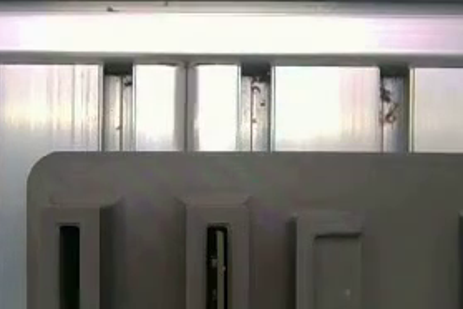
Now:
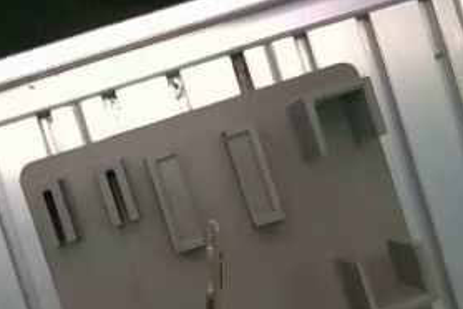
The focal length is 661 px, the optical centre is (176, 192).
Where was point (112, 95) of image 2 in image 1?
[260, 72]
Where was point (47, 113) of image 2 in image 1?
[125, 69]
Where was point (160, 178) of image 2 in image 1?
[313, 273]
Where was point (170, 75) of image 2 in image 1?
[384, 71]
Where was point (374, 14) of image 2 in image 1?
out of view
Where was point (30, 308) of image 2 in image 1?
out of view
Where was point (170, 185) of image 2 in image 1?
[328, 293]
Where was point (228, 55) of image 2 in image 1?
out of view
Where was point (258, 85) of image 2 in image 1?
out of view
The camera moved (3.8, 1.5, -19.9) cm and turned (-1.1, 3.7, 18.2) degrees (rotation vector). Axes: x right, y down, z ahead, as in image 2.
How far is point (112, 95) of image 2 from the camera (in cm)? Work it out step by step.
Same point in image 1: (260, 72)
Lens distortion: small
Corrected for the turn = (260, 72) rotated by (1.1, -3.7, -18.2) degrees = (174, 46)
Shift in x = 174 - 112 = 62 px
Pixels from centre = 174 - 176 = -2 px
Depth = (focal length * move right - pixels from centre * move ahead) / shift = (661 * 3.8 - (-2) * (-19.9)) / 62 = (2511.8 - 39.8) / 62 = 2472 / 62 = 39.9 cm
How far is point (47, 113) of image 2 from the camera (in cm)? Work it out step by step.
Same point in image 1: (125, 69)
Lens distortion: small
Corrected for the turn = (125, 69) rotated by (1.1, -3.7, -18.2) degrees = (44, 84)
Shift in y = 84 - 113 = -29 px
Pixels from centre = 84 - 192 = -108 px
Depth = (focal length * move down - pixels from centre * move ahead) / shift = (661 * 1.5 - (-108) * (-19.9)) / (-29) = (991.5 - 2149.2) / (-29) = -1157.7 / (-29) = 39.9 cm
